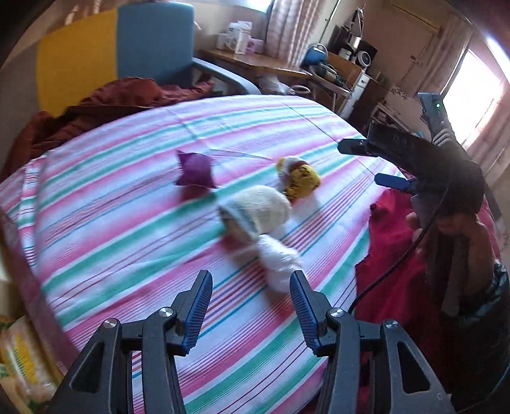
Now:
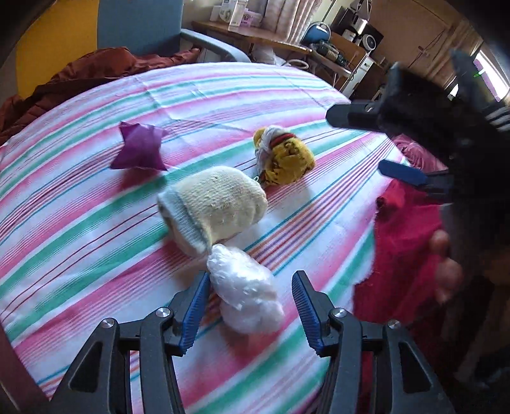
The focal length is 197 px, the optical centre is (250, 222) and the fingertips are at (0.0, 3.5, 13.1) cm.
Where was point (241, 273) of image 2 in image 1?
[279, 250]
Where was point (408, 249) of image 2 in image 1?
[397, 241]
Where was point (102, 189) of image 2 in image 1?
[165, 199]
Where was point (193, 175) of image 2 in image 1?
[242, 191]
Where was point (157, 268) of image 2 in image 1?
[218, 254]
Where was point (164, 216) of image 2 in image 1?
[224, 218]
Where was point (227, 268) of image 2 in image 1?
[272, 247]
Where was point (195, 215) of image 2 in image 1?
[249, 215]
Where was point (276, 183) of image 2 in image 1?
[294, 197]
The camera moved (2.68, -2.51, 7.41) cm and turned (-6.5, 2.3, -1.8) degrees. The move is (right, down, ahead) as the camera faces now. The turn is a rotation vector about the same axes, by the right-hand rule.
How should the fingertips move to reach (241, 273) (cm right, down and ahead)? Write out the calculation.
Same point in image 1: (279, 250)
Lens distortion: small
Corrected for the turn = (279, 250) rotated by (6.5, -2.3, 1.8) degrees = (270, 228)
Disparity in y = 228 - 273 = -45 px
Pixels from centre = 228 - 222 = 6 px
Depth = (focal length · move down - pixels from centre · move ahead) / disparity = (197 · (-2.51) - 6 · 7.41) / (-45) = (-494.47 - 44.46) / (-45) = -538.93 / (-45) = 12.0 cm
Right of the camera = (x - centre x) · depth / focal length = (241 - 250) · 12.0 / 197 = -0.5 cm
Down from the camera = (y - centre y) · depth / focal length = (273 - 222) · 12.0 / 197 = 3.1 cm
From the fingertips = (right, down, depth) - fingertips = (-0.5, 3.1, 12.0) - (0.0, 3.5, 13.1) = (-0.5, -0.4, -1.1) cm
Between the fingers? yes
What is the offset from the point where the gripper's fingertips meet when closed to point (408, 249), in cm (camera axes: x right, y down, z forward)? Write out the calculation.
Same point in image 1: (397, 241)
Lens distortion: large, but it mostly cancels out here
Corrected for the turn = (397, 241) rotated by (6.5, -2.3, 1.8) degrees = (384, 223)
Disparity in y = 223 - 249 = -26 px
Pixels from centre = 223 - 222 = 1 px
Depth = (focal length · move down - pixels from centre · move ahead) / disparity = (197 · (-2.51) - 1 · 7.41) / (-26) = (-494.47 - 7.41) / (-26) = -501.88 / (-26) = 19.3 cm
Right of the camera ≈ 20.5 cm
Down from the camera ≈ 3.5 cm
From the fingertips = (right, down, depth) - fingertips = (20.5, 3.5, 19.3) - (0.0, 3.5, 13.1) = (20.5, 0.0, 6.2) cm
Between the fingers? no
